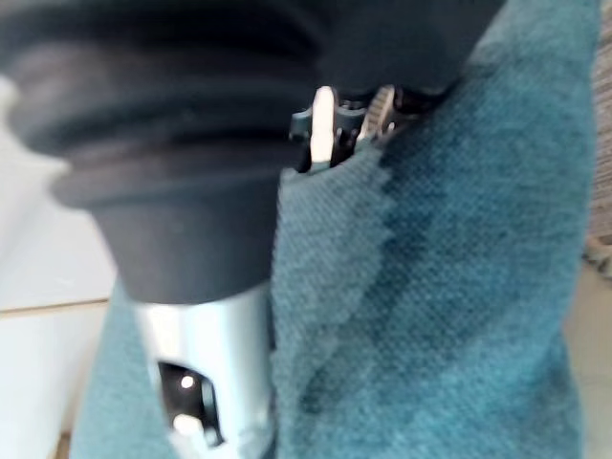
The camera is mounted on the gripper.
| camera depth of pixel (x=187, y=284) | 61 millimetres |
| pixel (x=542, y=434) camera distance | 94 millimetres |
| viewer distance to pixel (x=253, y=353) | 70 millimetres |
